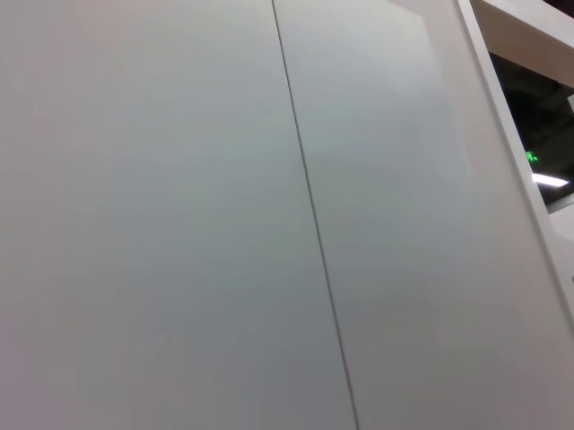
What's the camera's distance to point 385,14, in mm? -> around 966 millimetres
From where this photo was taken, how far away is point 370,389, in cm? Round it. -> around 68 centimetres
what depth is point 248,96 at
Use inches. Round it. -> around 29 inches
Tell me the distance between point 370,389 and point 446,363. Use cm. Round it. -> around 14 centimetres
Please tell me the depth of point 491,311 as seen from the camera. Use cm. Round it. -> around 85 centimetres
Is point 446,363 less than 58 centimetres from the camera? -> no
